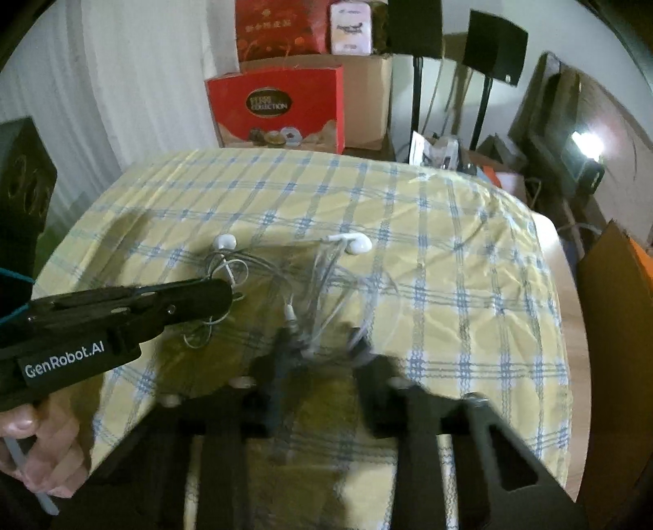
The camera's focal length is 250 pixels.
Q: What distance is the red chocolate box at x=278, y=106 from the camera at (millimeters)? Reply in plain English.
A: Seen from the camera, the red chocolate box at x=278, y=106 lies at a depth of 477 mm.
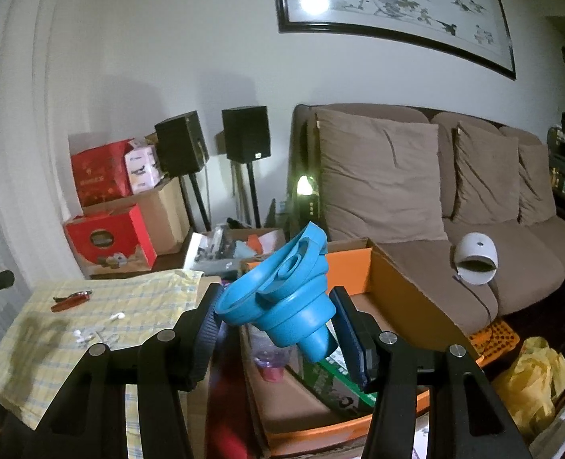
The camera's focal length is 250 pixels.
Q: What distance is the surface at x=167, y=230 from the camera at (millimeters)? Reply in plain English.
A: Seen from the camera, the surface at x=167, y=230 lies at a depth of 855 mm.
